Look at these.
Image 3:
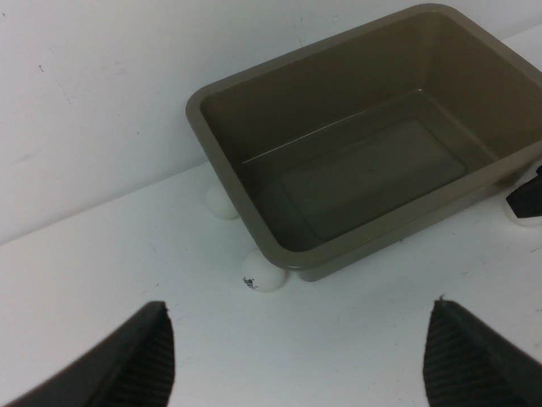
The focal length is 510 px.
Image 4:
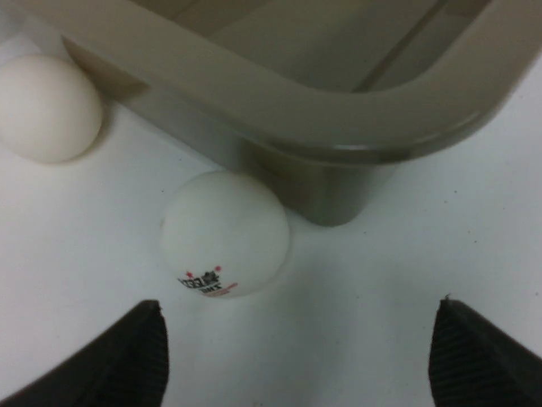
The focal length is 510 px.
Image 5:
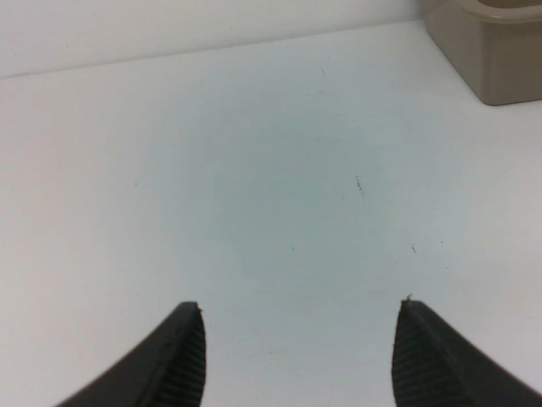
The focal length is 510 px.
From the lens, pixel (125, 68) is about 546 millimetres away.
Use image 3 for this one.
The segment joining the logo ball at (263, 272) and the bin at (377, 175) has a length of 174 millimetres.
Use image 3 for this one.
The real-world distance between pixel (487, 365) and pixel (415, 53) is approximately 534 millimetres.
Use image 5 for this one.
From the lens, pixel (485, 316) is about 277 millimetres away.
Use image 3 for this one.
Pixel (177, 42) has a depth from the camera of 461 millimetres.
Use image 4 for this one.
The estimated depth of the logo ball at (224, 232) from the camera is 148 millimetres.
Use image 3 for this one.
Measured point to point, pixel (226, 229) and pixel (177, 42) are 181 millimetres apart.
